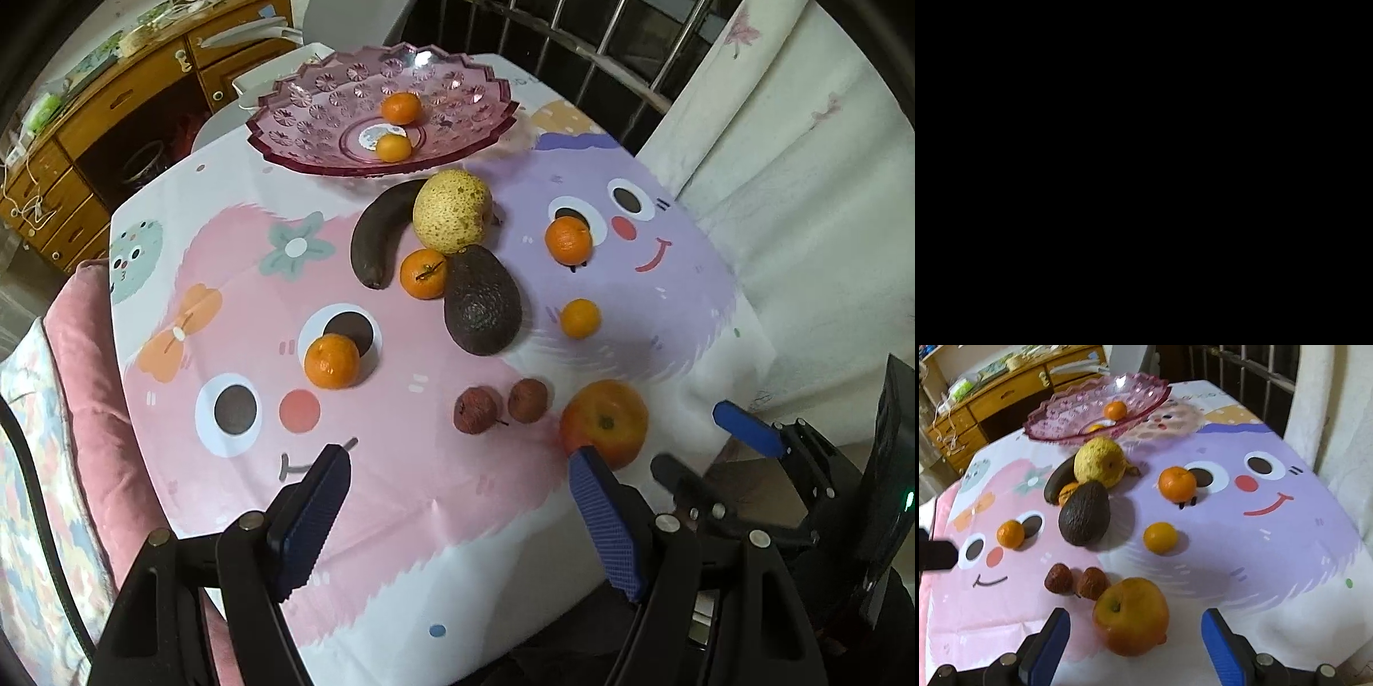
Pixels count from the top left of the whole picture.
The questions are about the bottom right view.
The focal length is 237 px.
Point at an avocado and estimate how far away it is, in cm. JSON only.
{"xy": [1085, 514], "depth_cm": 23.9}
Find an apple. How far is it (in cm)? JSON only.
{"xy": [1131, 616], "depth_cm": 17.0}
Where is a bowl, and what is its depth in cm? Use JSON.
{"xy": [1065, 411], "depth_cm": 42.6}
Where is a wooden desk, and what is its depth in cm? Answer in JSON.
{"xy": [1011, 396], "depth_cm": 94.4}
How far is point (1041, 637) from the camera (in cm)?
9.0
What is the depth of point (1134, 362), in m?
0.568
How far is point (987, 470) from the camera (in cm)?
43.3
